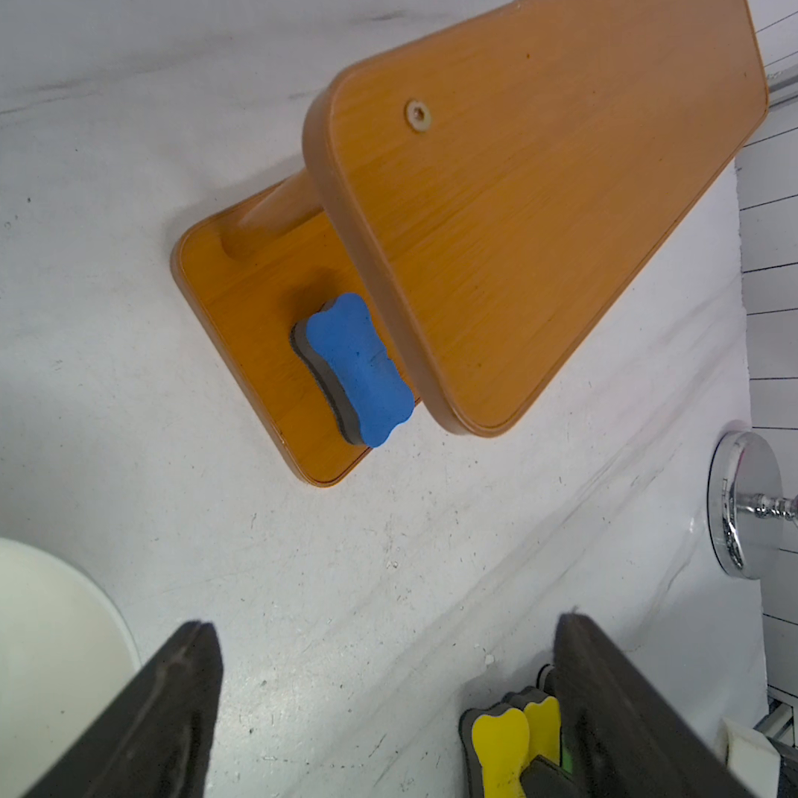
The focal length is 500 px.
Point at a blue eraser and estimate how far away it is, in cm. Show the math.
Pixel: (340, 346)
Opposite edges: (321, 310), (390, 432)
Size in the image = √((390 - 321)² + (432 - 310)²) = 140 px
True size ≈ 6.8 cm
Depth = focal length × true size / size in the image = 500 × 6.8 / 140 = 24.3 cm
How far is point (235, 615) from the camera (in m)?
0.24
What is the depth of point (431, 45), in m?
0.13
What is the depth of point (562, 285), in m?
0.16
